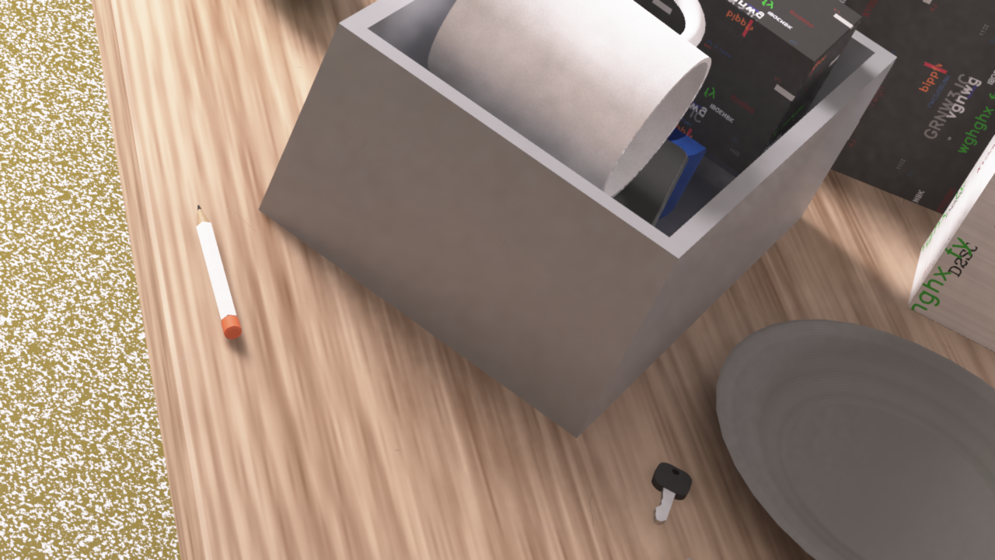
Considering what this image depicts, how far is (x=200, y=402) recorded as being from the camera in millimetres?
1133

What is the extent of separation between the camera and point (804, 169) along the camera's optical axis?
1342 millimetres

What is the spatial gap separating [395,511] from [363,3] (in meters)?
0.417

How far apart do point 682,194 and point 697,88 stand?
0.552 ft

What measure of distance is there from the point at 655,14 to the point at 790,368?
20.6 centimetres

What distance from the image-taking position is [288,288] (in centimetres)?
122.1

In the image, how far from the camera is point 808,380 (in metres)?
1.318

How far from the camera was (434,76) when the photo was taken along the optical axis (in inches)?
46.78

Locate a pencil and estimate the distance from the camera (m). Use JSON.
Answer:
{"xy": [218, 278], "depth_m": 1.193}

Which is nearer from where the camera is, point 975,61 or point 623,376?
point 623,376

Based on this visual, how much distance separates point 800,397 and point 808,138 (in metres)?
0.137

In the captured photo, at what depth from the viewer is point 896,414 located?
1.335 metres

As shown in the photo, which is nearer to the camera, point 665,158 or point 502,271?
point 502,271

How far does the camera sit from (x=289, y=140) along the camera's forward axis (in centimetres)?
123.3

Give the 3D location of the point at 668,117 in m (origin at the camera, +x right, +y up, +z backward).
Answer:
(0.088, 0.083, -1.274)

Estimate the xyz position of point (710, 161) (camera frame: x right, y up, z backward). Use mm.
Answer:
(125, 70, -1461)

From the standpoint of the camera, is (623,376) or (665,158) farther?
(665,158)

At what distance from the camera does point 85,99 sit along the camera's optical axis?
235.1 cm
